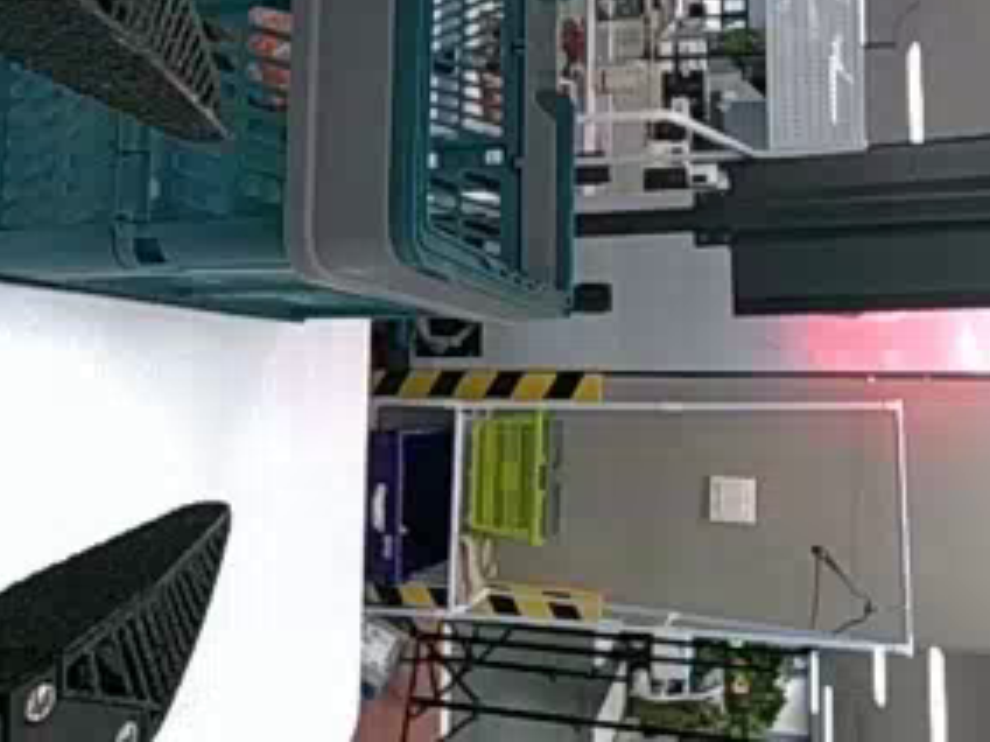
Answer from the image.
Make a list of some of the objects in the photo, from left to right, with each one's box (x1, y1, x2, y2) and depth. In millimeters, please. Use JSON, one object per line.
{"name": "purple plastic bin", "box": [364, 430, 455, 584], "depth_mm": 1992}
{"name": "lime green plastic crate", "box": [469, 413, 553, 546], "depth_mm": 1997}

